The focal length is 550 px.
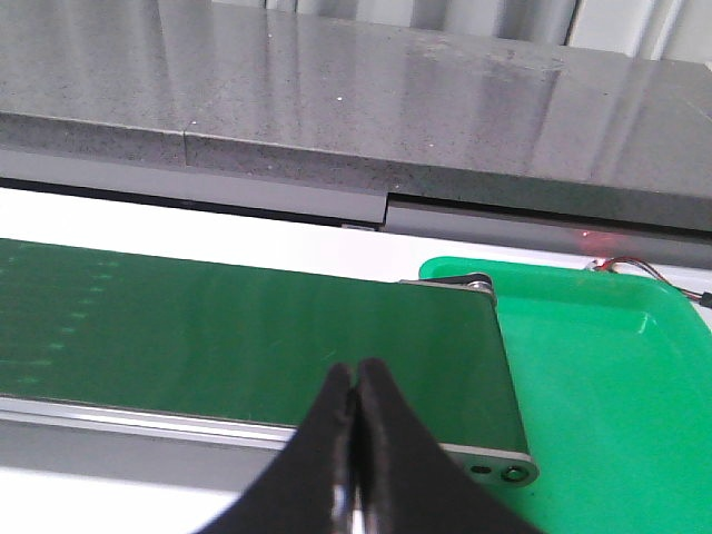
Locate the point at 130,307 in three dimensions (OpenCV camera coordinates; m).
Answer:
(-0.155, 0.038, 0.386)

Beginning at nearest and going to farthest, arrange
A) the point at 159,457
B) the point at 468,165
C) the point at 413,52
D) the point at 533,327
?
the point at 159,457 < the point at 533,327 < the point at 468,165 < the point at 413,52

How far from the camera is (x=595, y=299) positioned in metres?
0.545

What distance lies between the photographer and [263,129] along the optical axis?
23.31 inches

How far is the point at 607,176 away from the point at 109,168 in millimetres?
535

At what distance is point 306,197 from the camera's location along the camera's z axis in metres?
0.607

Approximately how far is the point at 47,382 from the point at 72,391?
1.7 cm

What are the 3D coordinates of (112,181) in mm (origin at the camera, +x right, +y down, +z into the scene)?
(-264, -80, 608)

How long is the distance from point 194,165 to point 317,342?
294 mm

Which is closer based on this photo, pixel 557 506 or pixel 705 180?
pixel 557 506

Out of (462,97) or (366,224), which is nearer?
(366,224)

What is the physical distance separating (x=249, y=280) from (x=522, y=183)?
12.26 inches

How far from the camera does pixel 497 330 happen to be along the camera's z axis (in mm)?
406

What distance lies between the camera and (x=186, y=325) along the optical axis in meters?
0.378

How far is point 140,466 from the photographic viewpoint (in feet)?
1.174

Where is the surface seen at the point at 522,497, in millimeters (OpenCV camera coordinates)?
(115, 164, 373)

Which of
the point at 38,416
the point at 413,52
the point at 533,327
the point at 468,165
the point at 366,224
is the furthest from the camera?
the point at 413,52

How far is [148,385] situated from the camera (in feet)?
1.095

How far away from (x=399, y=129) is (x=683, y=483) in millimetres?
430

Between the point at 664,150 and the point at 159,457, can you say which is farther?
the point at 664,150

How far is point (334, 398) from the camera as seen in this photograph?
0.309 feet

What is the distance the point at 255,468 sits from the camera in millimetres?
355

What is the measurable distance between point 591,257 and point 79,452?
53.5 cm
